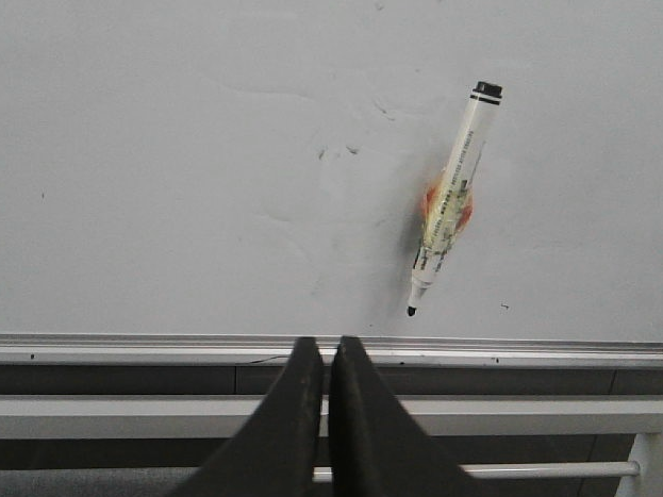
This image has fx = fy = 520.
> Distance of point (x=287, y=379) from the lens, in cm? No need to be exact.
9
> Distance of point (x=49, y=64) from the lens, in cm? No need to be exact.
26
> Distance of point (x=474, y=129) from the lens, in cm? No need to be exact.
26
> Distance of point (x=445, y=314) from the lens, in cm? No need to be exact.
33
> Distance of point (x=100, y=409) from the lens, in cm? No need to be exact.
33
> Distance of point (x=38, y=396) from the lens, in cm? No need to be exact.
34
